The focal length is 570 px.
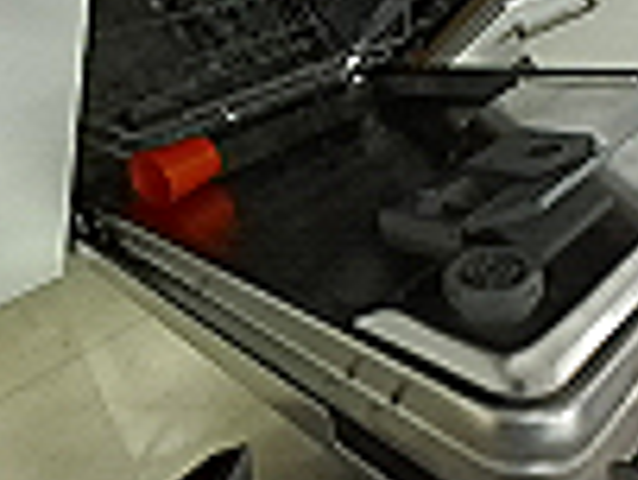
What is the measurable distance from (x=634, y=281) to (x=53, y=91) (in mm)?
374

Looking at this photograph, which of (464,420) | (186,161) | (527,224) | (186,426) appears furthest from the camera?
(186,426)

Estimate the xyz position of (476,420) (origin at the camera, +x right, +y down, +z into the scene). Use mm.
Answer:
(73, 83, 264)

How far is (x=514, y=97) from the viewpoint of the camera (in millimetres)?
721

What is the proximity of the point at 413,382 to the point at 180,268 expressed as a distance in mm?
273

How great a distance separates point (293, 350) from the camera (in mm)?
374

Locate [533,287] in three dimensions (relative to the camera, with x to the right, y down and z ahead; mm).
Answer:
(114, 25, 301)

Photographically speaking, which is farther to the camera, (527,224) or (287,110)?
(287,110)

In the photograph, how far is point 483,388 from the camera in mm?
272

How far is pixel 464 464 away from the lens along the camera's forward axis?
27.3 centimetres

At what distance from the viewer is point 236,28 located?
91.1cm

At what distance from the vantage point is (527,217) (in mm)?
374

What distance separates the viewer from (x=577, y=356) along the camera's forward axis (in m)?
0.271

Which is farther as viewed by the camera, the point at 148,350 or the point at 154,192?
the point at 148,350

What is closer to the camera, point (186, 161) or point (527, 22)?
point (186, 161)

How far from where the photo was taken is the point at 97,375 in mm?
855

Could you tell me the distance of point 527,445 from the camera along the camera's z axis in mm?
254

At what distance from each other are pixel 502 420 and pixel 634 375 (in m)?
0.079

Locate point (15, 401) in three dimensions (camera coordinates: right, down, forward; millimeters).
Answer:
(-418, 222, 807)

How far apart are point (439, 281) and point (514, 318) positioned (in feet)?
0.182

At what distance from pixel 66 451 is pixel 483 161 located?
691 mm

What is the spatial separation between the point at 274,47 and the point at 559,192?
629 millimetres

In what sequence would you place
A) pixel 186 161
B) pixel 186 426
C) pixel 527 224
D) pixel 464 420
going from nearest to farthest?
pixel 464 420 < pixel 527 224 < pixel 186 161 < pixel 186 426
